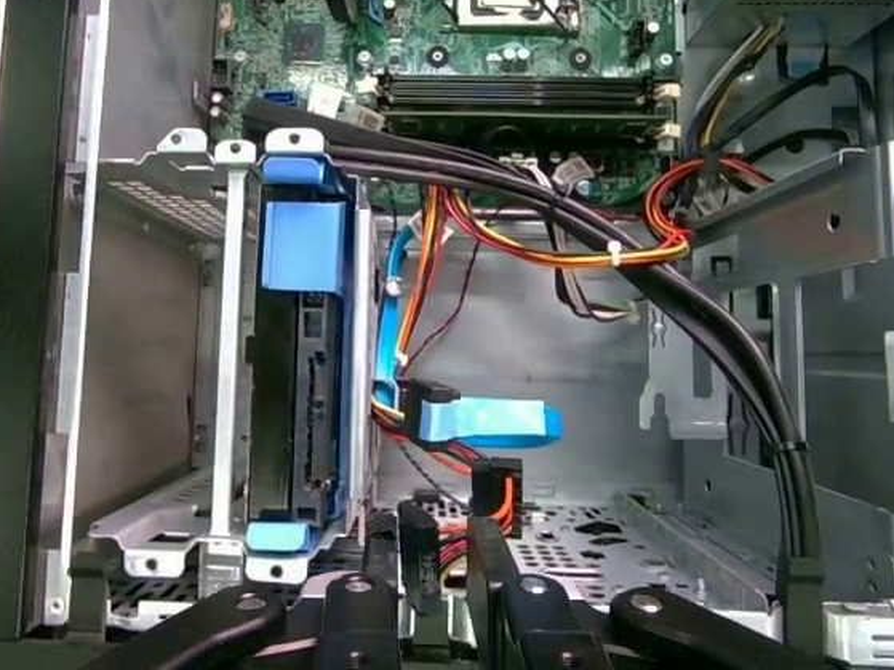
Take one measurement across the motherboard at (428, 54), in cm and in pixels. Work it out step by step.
Real size ≈ 24.3 cm
Opposite edges: (216, 54), (675, 54)
Size in pixels = 675 - 216 = 459 px
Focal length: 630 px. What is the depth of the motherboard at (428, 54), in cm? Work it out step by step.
Depth = focal length · real size / size in pixels = 630 · 24.3 / 459 = 33.4 cm
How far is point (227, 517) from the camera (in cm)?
18.1
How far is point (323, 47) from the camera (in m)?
0.34
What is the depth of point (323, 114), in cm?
26.2
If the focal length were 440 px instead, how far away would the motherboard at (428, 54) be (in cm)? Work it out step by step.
Depth = focal length · real size / size in pixels = 440 · 24.3 / 459 = 23.3 cm
